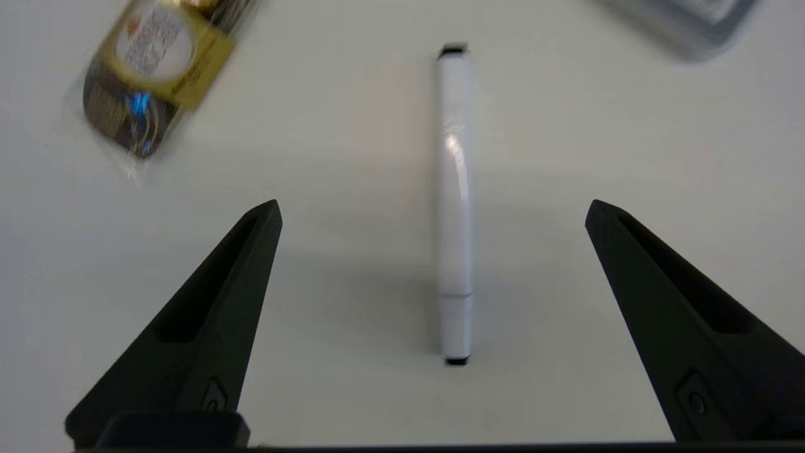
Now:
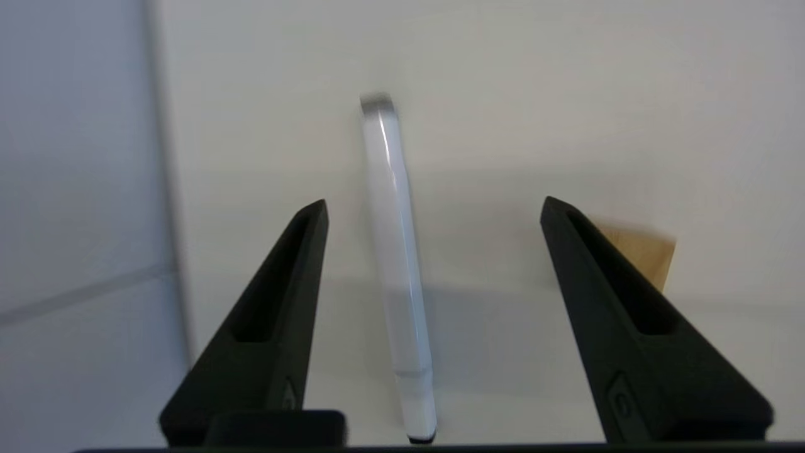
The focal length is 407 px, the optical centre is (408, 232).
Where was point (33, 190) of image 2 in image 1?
out of view
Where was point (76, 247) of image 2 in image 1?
out of view
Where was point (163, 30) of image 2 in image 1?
out of view
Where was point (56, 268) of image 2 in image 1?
out of view
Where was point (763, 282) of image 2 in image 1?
out of view
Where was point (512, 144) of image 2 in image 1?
hidden
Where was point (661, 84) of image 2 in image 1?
[306, 368]
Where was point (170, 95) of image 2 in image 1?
out of view
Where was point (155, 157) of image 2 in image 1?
out of view
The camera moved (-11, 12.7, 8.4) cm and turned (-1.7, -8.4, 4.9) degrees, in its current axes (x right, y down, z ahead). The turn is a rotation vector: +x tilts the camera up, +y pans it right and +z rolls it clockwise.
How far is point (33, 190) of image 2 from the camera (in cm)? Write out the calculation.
Same point in image 1: out of view, so can't triangulate
Depth by eye ≈ 15.5 cm
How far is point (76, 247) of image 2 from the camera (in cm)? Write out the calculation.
Same point in image 1: out of view, so can't triangulate
Depth by eye ≈ 17.0 cm
